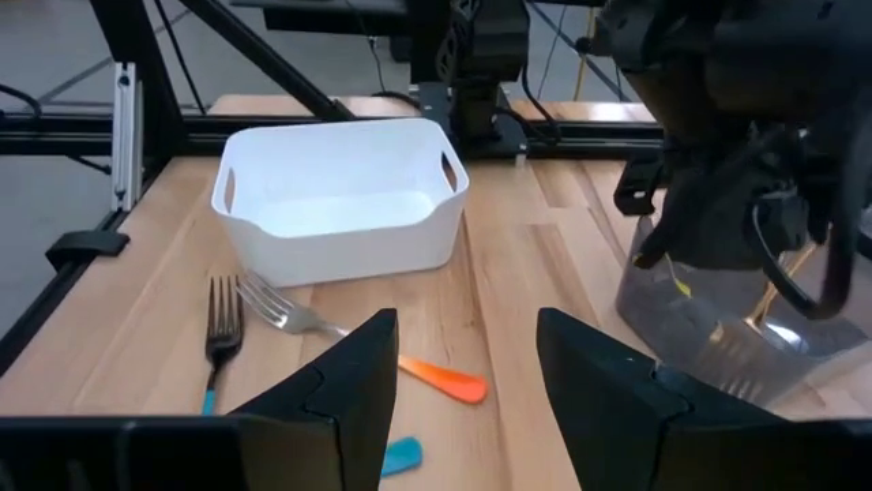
Could you check if the blue handle at (x=209, y=403) is to the left or right of the orange-handled fork at (x=443, y=378) in this image?
left
Would moving the gripper ahead by 5 centimeters leave its fingertips short of the blue handle at (x=209, y=403)?
yep
Can you tell me whether moving the gripper 7.3 centimeters forward would bring its fingertips beyond the orange-handled fork at (x=443, y=378)?
nope
